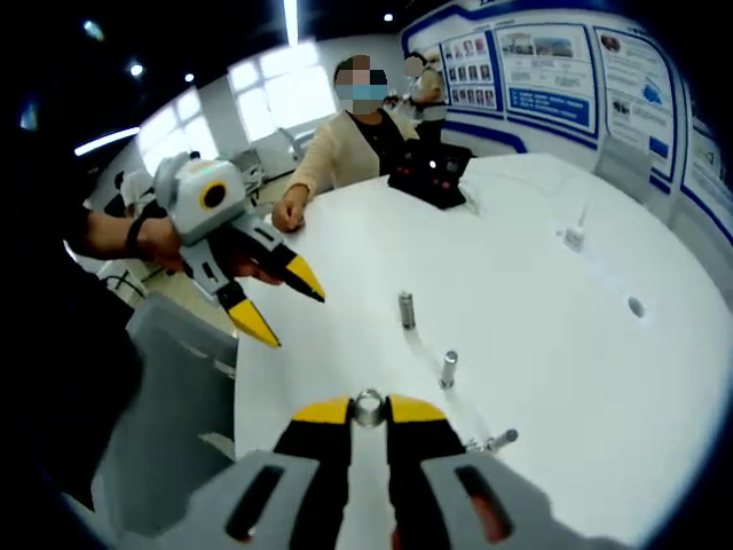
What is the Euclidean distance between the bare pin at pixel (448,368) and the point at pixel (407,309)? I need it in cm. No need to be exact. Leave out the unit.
9

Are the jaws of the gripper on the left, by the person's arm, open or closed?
Open

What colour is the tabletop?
The tabletop is white.

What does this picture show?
A gripper with yellow-tipped jaws holds a small metal piece over a white table with a few metal cylinders on it, while people and another similar gripper can be seen nearby.

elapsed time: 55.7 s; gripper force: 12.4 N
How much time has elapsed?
The elapsed time is 55.7 s.

